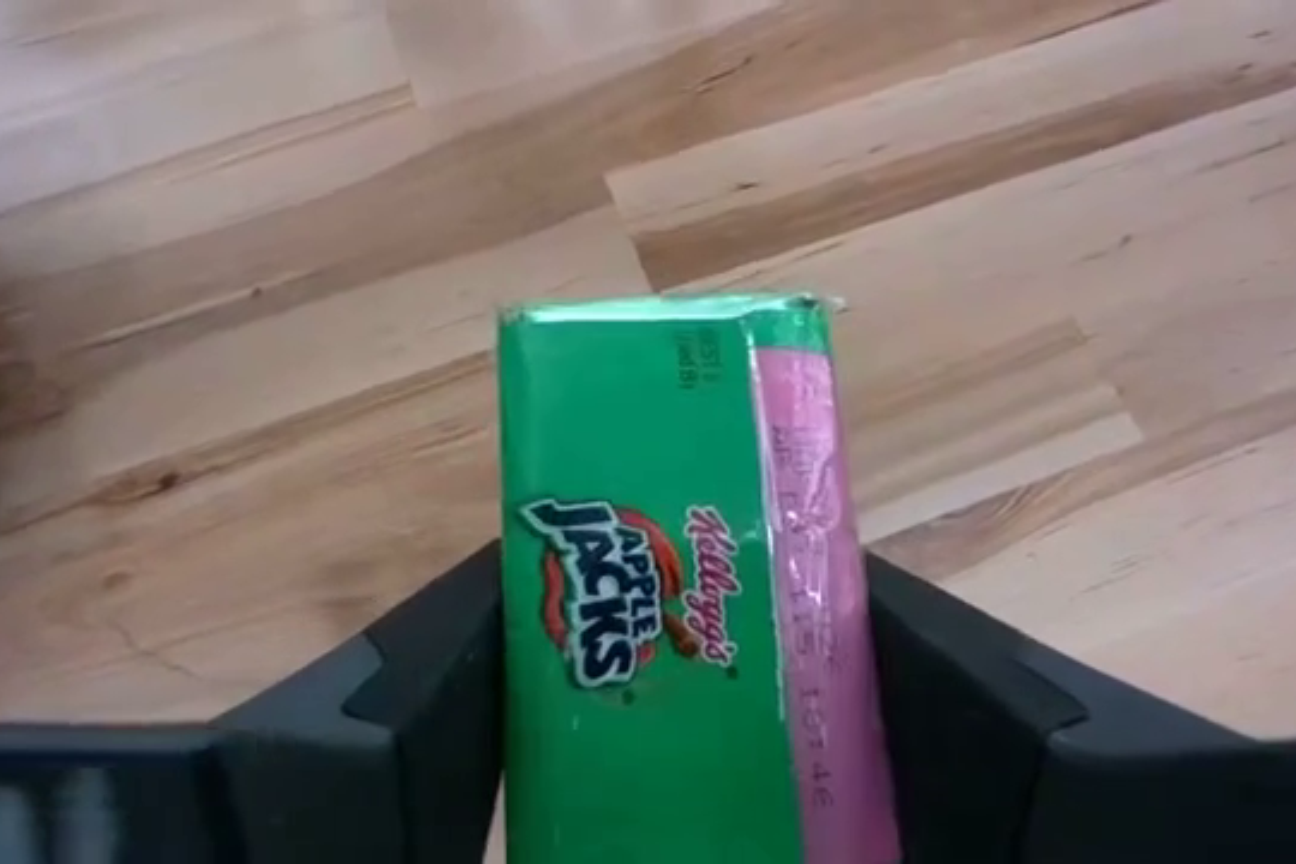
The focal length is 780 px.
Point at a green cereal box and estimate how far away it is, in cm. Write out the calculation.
Position in the image: (694, 745)
Opposite edges: (505, 584), (860, 578)
Apparent size = sqrt((860 - 505)^2 + (584 - 578)^2) = 355 px
Actual size: about 3.9 cm
Distance from the camera = focal length * actual size / apparent size = 780 * 3.9 / 355 = 8.6 cm
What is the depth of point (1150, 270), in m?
0.24
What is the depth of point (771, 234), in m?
0.24
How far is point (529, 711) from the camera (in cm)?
8.3
